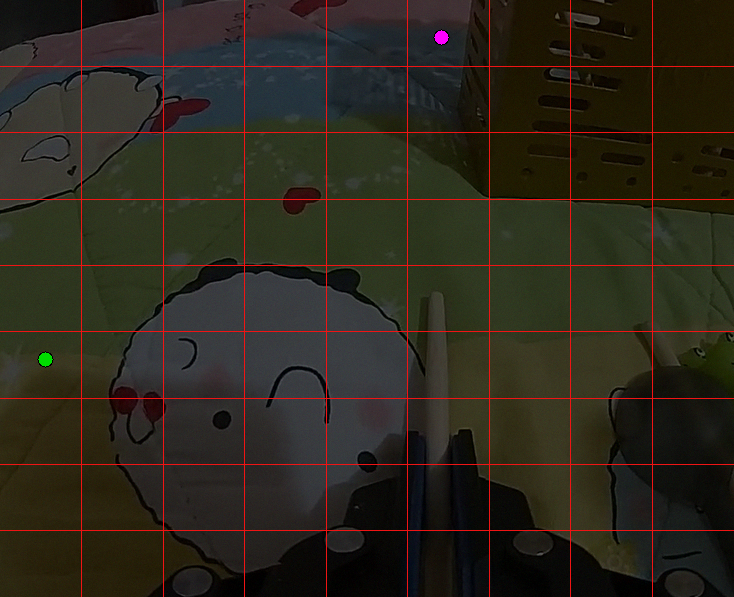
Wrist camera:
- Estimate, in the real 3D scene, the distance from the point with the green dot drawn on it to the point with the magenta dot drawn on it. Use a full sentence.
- The distance separating the point with the green dot drawn on it and the point with the magenta dot drawn on it is roughly 26.3 centimetres.
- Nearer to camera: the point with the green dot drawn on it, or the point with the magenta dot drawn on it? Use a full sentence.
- Between the point with the green dot drawn on it and the point with the magenta dot drawn on it, the one that comes first in depth is the point with the green dot drawn on it.
